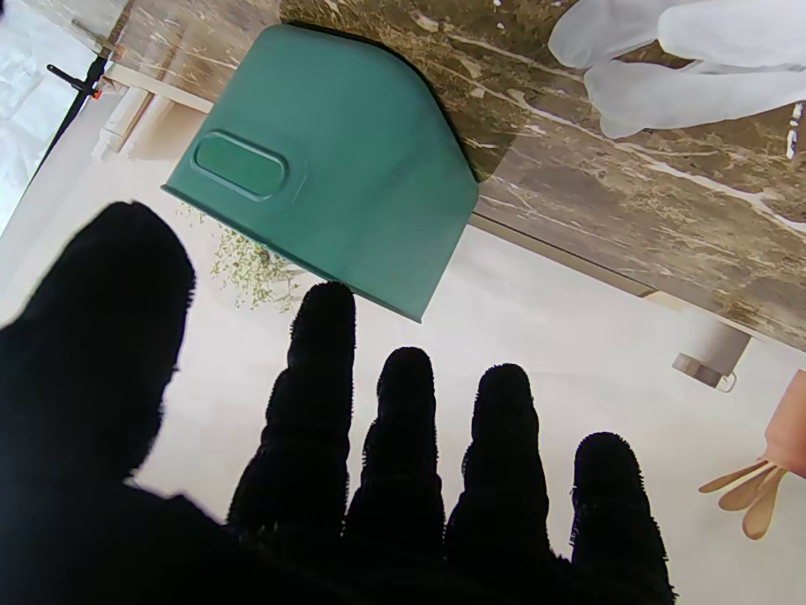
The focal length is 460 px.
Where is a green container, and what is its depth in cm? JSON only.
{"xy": [322, 165], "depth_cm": 27.5}
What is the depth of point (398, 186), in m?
0.31
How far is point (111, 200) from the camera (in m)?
0.91
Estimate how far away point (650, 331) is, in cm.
53.8
